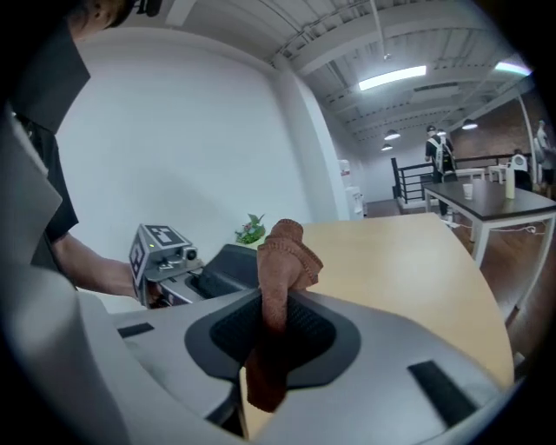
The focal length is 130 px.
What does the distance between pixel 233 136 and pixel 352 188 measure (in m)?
1.863

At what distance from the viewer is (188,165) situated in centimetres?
58.9

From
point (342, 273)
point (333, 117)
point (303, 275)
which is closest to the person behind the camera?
point (303, 275)

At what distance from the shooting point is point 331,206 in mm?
1382

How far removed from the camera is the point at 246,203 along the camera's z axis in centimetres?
84.7

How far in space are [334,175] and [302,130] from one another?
2.084 ft

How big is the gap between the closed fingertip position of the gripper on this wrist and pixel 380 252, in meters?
0.475

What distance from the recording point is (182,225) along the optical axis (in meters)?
0.557

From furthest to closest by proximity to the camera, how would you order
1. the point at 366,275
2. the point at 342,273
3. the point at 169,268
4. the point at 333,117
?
the point at 333,117 → the point at 342,273 → the point at 366,275 → the point at 169,268

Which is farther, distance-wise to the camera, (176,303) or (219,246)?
(219,246)

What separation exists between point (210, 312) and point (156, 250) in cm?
13.5

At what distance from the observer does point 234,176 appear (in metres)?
0.793

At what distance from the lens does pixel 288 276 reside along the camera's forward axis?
9.6 centimetres

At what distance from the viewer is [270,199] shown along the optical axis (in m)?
1.010

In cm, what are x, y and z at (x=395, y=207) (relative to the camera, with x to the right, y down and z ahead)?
(341.1, -40.8, 295.5)

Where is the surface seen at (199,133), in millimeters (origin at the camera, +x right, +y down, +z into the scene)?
(-455, -524, 624)

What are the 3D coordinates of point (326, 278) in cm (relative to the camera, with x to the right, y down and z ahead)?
(15.6, 17.8, 37.5)

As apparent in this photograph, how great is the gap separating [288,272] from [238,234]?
24.71 inches

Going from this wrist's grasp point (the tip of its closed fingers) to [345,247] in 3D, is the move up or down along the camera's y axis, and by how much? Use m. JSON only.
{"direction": "down", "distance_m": 0.056}

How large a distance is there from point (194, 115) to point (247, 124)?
42.0 cm

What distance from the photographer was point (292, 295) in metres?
0.089

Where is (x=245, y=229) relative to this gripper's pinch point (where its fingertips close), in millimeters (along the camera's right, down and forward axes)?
(-154, -14, 567)

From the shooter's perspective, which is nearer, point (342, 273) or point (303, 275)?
point (303, 275)

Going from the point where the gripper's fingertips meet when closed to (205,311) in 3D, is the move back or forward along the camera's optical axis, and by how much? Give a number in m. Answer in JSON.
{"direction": "back", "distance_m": 0.045}

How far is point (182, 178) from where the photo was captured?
1.848ft

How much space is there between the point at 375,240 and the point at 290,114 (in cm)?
157.7

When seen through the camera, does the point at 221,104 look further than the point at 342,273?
Yes
